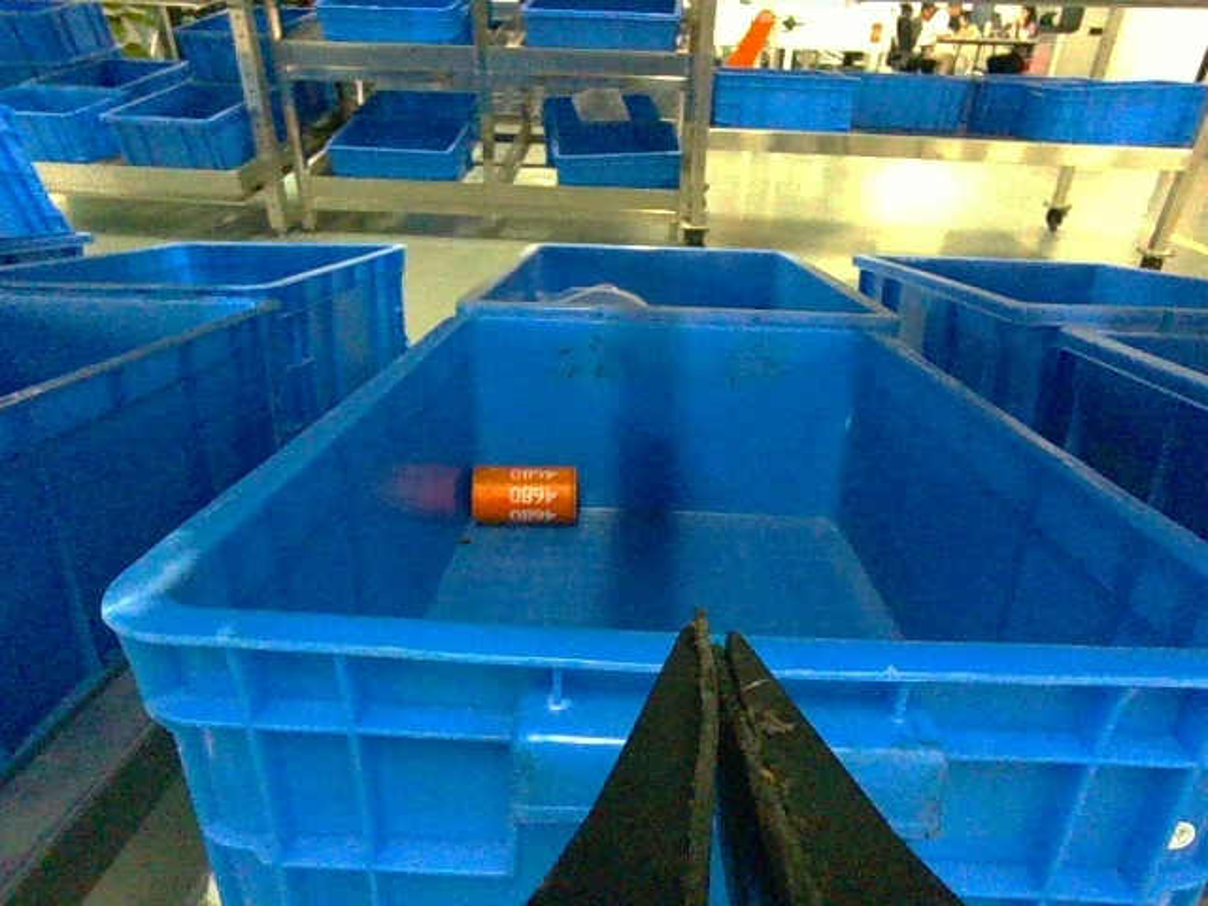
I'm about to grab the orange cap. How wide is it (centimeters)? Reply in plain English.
Close to 4.3 cm.

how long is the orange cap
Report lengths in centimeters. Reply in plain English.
I'd put the orange cap at 7.8 cm.

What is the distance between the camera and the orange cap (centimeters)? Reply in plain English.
Close to 57.2 cm.

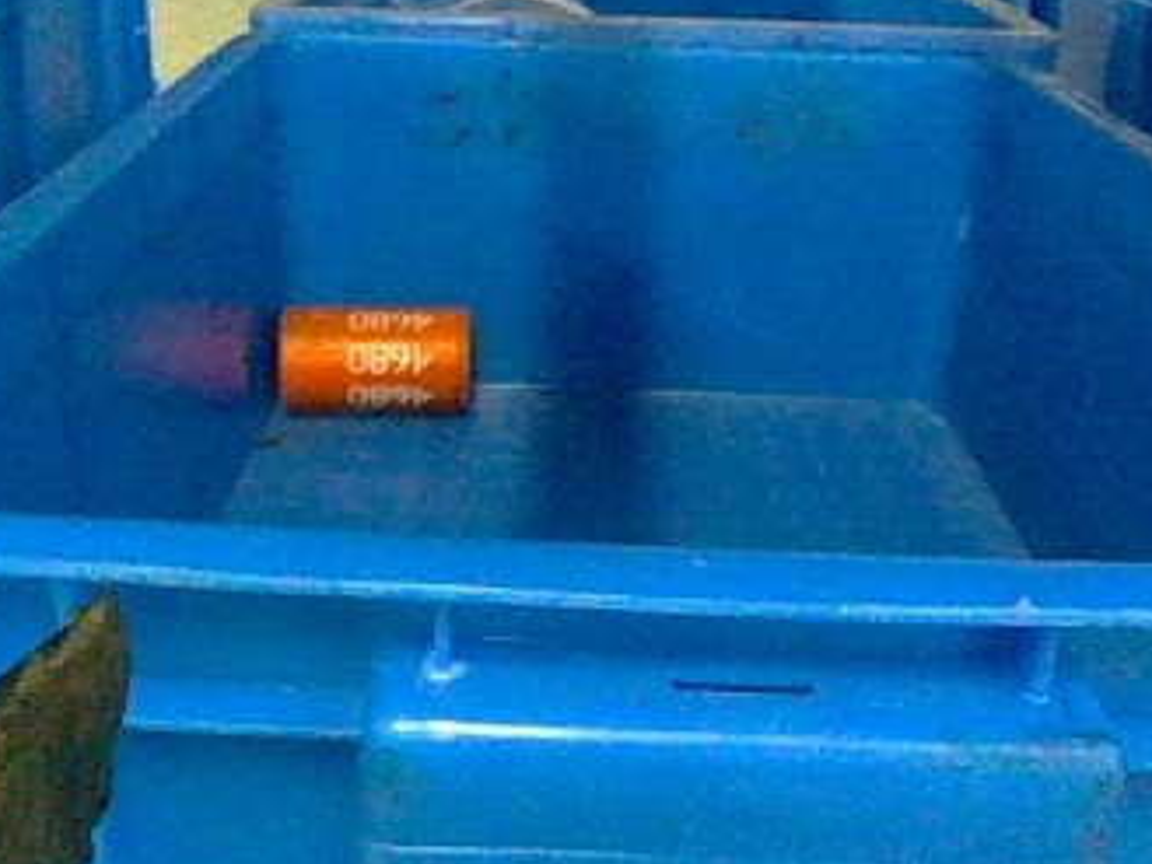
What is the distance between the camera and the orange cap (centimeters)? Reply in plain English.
Close to 58.3 cm.

